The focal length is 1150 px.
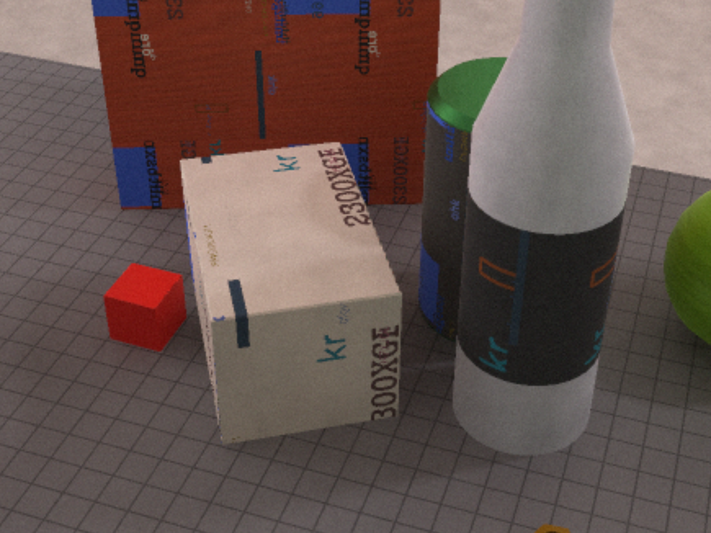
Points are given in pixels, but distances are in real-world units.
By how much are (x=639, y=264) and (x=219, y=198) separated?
8.75 inches

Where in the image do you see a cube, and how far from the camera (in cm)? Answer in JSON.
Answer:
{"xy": [146, 306], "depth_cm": 52.0}

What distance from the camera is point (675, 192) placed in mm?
641

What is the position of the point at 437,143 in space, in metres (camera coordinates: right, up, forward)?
(0.034, 0.052, 0.484)

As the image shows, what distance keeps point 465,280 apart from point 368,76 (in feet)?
0.538

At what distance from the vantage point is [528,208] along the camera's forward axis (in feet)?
1.345

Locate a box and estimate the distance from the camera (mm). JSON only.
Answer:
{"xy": [291, 291], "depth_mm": 460}

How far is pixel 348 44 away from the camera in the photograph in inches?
22.43

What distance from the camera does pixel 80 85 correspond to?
28.95 inches

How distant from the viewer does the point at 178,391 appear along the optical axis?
515 mm

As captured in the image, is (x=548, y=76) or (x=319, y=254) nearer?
(x=548, y=76)

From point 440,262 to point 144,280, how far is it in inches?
5.41

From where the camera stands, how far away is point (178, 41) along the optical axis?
1.854 feet

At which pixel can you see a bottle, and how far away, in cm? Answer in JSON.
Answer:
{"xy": [548, 187], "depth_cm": 40.2}

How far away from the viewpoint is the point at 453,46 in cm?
235.2

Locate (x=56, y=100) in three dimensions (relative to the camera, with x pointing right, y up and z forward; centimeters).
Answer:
(-18.7, 10.4, 72.0)

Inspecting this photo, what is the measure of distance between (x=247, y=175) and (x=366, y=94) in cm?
9.4

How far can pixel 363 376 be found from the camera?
48.3cm
